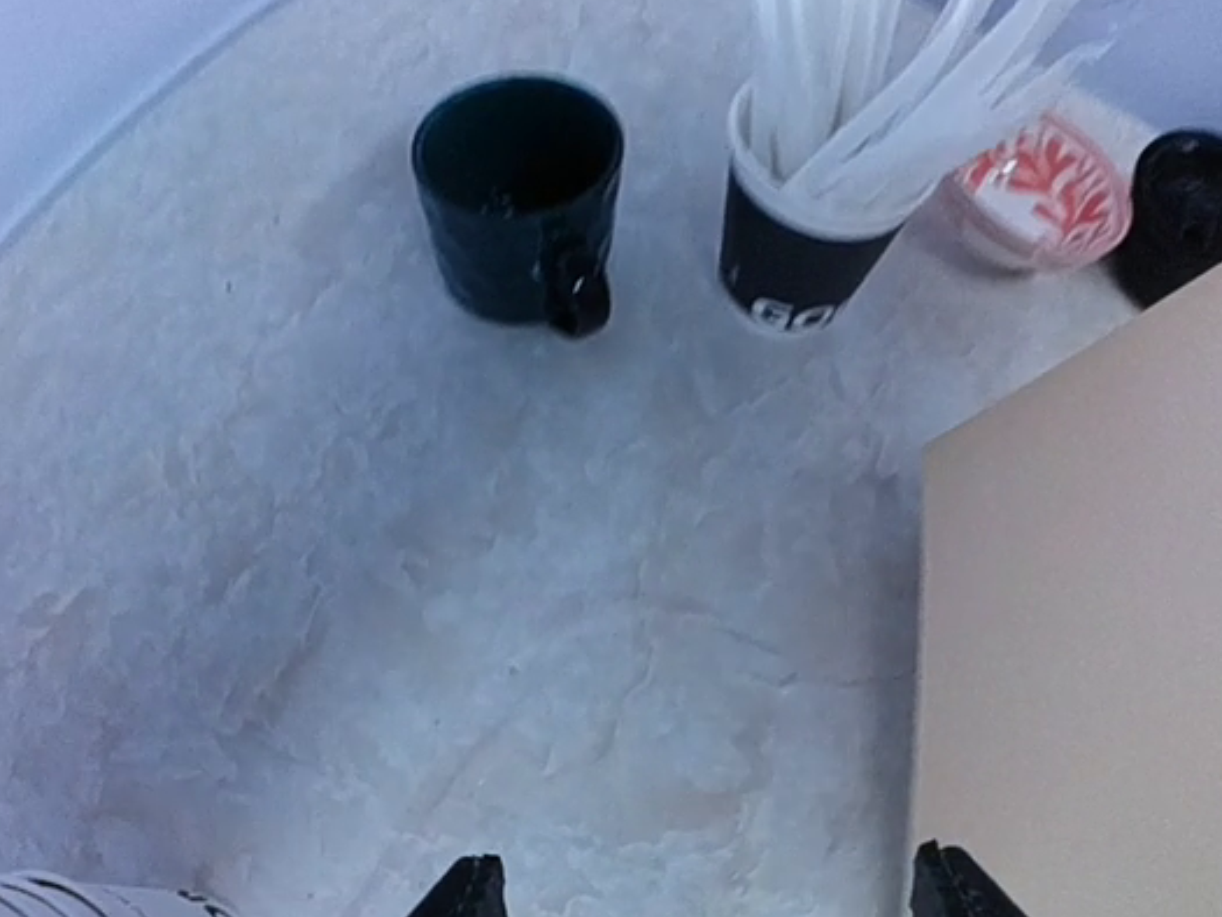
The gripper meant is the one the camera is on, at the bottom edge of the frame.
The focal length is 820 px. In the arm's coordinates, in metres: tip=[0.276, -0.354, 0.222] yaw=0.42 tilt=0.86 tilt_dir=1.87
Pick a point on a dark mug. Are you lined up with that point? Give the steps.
Dark mug: pixel (517, 192)
Where the gripper would land, going straight down: (635, 837)
Offset right in the image ≈ -0.061 m
Offset up in the image ≈ 0.289 m
Image right, in the arm's axes = (cos(yaw), sin(yaw)) = (cos(0.42), sin(0.42)) = (0.913, 0.408)
Image up, in the arm's axes = (-sin(yaw), cos(yaw)) = (-0.408, 0.913)
Move = offset right * image right + offset up * image up = -0.061 * (0.913, 0.408) + 0.289 * (-0.408, 0.913) = (-0.174, 0.239) m
New position = tip + move = (0.276, -0.354) + (-0.174, 0.239) = (0.102, -0.115) m
Length of the move = sqrt((-0.174)^2 + 0.239^2) = 0.296 m
Lined up (within 0.02 m)? 0.296 >= 0.02, so no
